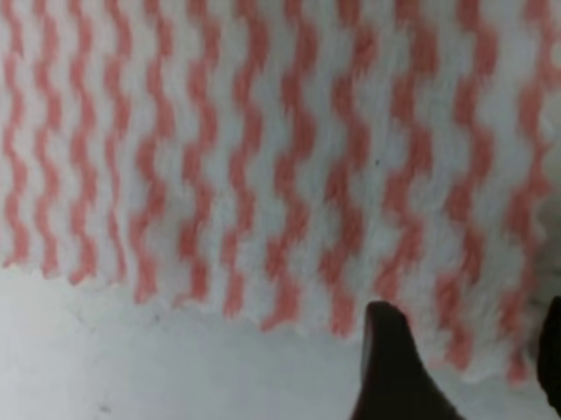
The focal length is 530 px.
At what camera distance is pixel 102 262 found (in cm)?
17.3

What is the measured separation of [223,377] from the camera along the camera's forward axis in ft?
0.536

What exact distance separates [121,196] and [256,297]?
0.169ft

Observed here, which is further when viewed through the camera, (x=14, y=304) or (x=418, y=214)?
(x=14, y=304)

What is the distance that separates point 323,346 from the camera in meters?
0.149

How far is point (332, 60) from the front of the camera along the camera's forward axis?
0.134 metres

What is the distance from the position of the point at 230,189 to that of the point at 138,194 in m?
0.030

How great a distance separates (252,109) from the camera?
0.142 meters

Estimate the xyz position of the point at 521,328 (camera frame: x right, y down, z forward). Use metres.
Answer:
(0.059, 0.024, 0.127)

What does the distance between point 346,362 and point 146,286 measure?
65 mm

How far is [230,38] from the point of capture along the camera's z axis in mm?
141

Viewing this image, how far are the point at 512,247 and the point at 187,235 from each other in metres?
0.087

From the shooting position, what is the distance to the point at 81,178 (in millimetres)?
167

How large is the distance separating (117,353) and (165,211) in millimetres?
54

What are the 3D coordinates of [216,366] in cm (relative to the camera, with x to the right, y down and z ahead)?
(-1.6, 4.3, 16.3)

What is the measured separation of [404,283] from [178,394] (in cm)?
8.2

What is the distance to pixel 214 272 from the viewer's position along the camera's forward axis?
156 mm

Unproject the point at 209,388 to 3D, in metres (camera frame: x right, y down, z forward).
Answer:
(-0.019, 0.050, 0.166)

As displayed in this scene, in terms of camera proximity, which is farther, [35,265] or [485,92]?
[35,265]

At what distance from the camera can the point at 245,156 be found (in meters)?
0.146

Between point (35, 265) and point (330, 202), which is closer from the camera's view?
point (330, 202)
